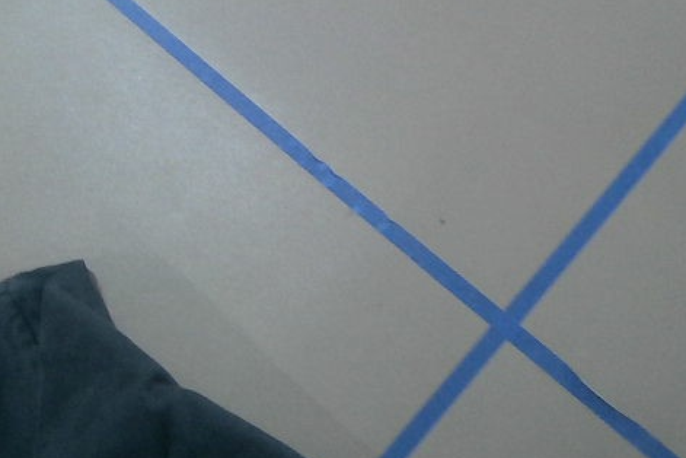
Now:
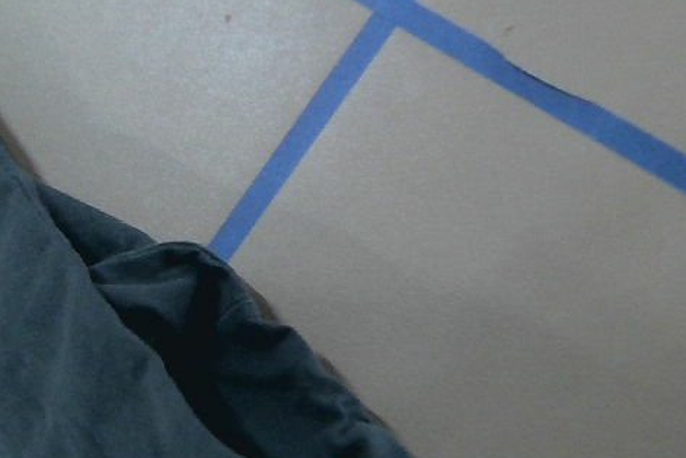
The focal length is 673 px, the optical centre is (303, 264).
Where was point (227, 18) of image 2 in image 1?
[381, 306]
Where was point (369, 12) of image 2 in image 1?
[487, 325]
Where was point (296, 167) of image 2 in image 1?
[430, 429]
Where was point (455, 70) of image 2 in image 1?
[545, 380]
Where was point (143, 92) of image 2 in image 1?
[311, 349]
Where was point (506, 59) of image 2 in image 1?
[580, 379]
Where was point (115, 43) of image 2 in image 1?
[289, 305]
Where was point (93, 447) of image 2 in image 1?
out of view
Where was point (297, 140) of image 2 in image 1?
[432, 410]
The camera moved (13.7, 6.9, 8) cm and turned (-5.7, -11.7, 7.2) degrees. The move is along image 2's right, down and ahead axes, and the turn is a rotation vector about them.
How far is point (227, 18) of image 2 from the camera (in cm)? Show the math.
Same point in image 1: (381, 306)
Lens distortion: small
With the camera's turn undone = (381, 306) rotated by (5.7, 11.7, -7.2) degrees = (526, 220)
Shift in x = 526 - 227 = 299 px
Pixels from centre = 526 - 303 = 223 px
Depth = (focal length × move right - pixels from centre × move ahead) / shift = (673 × 13.7 - 223 × 8) / 299 = (9220.1 - 1784) / 299 = 7436.1 / 299 = 24.9 cm
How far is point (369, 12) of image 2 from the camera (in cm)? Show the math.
Same point in image 1: (487, 325)
Lens distortion: small
With the camera's turn undone = (487, 325) rotated by (5.7, 11.7, -7.2) degrees = (647, 226)
Shift in x = 647 - 369 = 278 px
Pixels from centre = 647 - 303 = 344 px
Depth = (focal length × move right - pixels from centre × move ahead) / shift = (673 × 13.7 - 344 × 8) / 278 = (9220.1 - 2752) / 278 = 6468.1 / 278 = 23.3 cm
